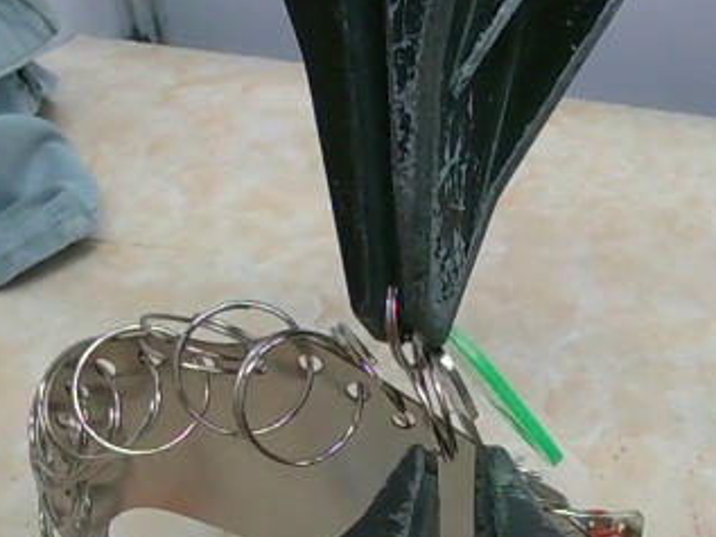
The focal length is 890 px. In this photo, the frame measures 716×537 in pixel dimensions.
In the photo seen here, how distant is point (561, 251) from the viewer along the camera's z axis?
0.480 metres

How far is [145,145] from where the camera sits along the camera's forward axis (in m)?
0.631

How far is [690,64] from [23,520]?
55.4cm

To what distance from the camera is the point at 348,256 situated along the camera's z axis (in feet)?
0.426

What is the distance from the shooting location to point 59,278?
0.500 m

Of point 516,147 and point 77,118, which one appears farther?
point 77,118

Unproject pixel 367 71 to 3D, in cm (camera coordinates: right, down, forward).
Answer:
(0.2, -2.6, 12.3)

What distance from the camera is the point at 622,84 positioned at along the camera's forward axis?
0.696 m

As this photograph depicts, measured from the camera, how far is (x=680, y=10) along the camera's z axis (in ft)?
2.120

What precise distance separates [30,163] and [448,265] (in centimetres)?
48.0

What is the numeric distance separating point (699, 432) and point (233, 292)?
0.807ft

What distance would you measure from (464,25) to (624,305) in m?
0.331

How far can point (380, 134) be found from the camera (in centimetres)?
12.5

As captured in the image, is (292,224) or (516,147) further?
(292,224)

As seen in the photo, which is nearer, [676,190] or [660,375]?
[660,375]

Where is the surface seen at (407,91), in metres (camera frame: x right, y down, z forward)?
(0.007, -0.023, 0.119)

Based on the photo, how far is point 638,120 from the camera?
1.982 feet
